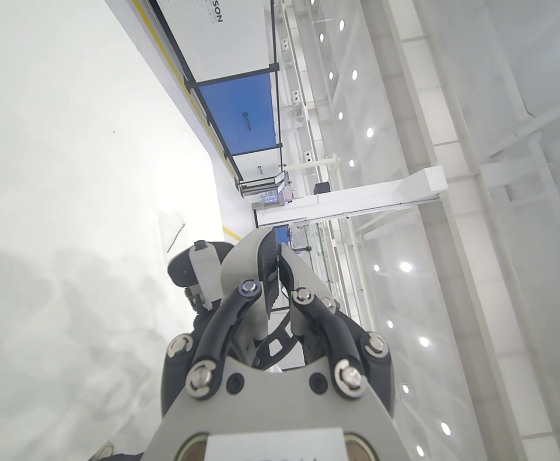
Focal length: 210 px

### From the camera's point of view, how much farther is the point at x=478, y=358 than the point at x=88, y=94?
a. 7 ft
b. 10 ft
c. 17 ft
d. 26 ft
a

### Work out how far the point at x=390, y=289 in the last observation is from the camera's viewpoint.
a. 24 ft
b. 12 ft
b

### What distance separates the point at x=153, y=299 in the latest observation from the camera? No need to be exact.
1 ft

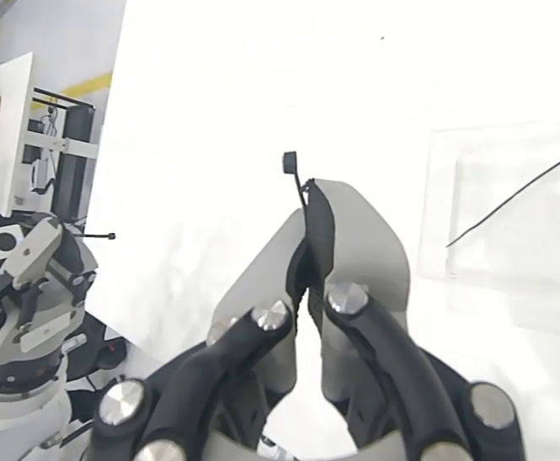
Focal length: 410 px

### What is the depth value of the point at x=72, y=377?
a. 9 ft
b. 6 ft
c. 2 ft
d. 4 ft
b

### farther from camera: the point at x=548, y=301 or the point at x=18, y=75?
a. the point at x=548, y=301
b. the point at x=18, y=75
b

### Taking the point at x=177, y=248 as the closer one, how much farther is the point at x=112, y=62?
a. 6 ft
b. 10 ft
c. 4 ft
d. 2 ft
a

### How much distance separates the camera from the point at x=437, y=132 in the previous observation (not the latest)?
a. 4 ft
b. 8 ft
b

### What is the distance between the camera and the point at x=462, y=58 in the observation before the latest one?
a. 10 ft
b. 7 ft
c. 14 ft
b

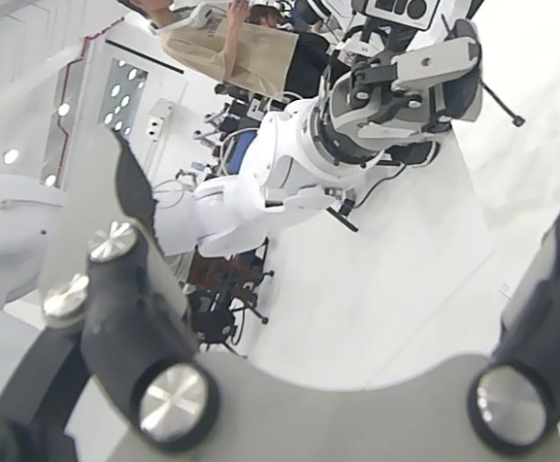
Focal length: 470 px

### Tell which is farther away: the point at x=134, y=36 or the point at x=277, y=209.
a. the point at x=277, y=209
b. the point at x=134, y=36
b

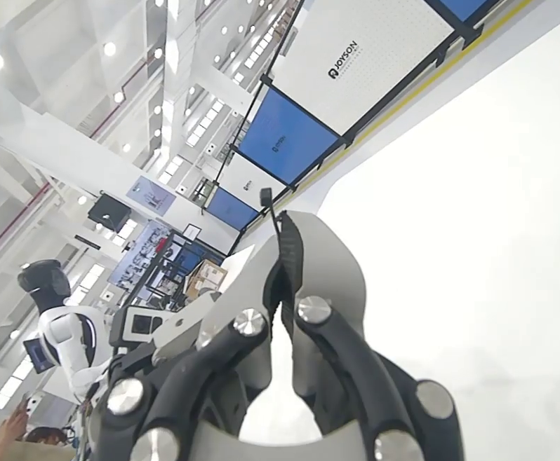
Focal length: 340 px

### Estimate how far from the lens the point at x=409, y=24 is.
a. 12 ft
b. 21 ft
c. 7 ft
c

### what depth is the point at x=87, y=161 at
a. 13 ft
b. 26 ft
a

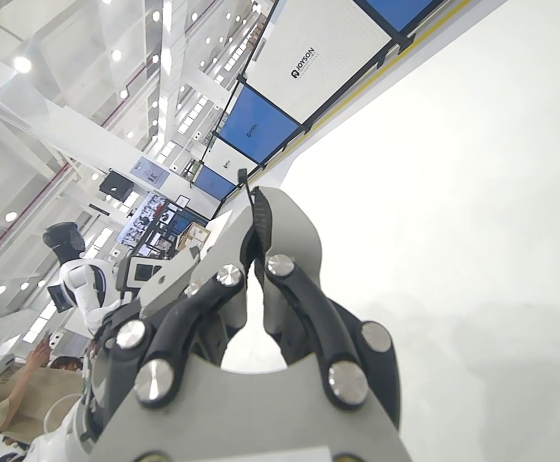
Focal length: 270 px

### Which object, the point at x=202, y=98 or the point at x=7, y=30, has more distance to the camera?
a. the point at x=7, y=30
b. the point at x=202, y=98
b

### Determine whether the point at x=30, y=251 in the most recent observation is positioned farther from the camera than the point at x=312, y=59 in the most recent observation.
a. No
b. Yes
b

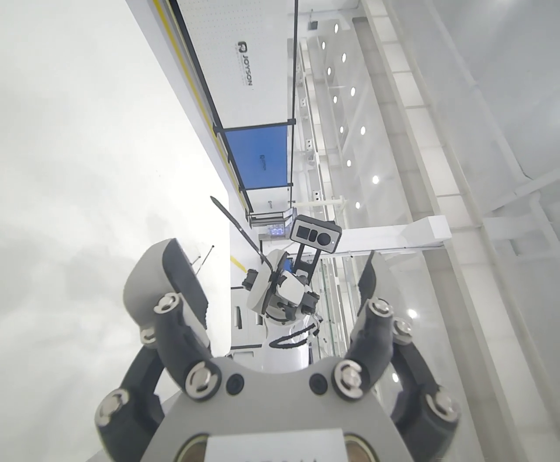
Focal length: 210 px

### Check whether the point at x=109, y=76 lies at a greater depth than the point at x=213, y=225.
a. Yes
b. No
b

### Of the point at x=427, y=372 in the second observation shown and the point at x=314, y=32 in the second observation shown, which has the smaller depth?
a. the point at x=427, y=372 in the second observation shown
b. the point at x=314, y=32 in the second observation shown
a

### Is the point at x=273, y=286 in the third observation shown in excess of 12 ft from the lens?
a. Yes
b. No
a

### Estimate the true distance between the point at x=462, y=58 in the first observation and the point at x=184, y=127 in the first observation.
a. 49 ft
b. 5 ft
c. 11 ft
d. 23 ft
c

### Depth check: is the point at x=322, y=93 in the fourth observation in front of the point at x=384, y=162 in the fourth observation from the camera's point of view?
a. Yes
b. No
b

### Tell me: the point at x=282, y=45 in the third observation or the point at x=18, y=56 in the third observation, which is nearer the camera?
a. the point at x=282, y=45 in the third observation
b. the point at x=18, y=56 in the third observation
a

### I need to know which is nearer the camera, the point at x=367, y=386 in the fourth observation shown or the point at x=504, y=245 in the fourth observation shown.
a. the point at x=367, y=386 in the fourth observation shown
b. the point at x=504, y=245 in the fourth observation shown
a

